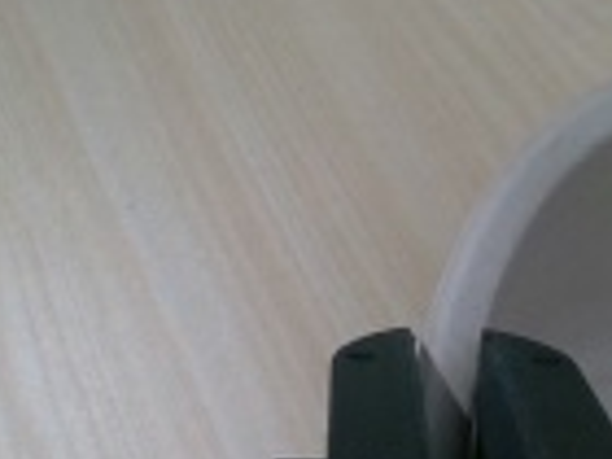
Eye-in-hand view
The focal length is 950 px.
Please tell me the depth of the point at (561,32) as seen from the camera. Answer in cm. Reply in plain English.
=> The camera's distance to the point at (561,32) comes out to 22.7 centimeters.
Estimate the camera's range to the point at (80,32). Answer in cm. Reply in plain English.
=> In this image, the depth of the point at (80,32) is roughly 24.9 centimeters.
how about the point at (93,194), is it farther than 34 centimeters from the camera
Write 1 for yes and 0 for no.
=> 0
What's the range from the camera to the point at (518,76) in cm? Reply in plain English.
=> The point at (518,76) sits 22.3 centimeters from the camera.
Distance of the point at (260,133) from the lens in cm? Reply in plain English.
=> The camera sees the point at (260,133) at a depth of 22.7 centimeters.
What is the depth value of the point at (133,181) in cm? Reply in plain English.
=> The point at (133,181) sits 22.6 centimeters from the camera.
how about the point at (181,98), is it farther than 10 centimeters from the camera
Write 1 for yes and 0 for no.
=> 1
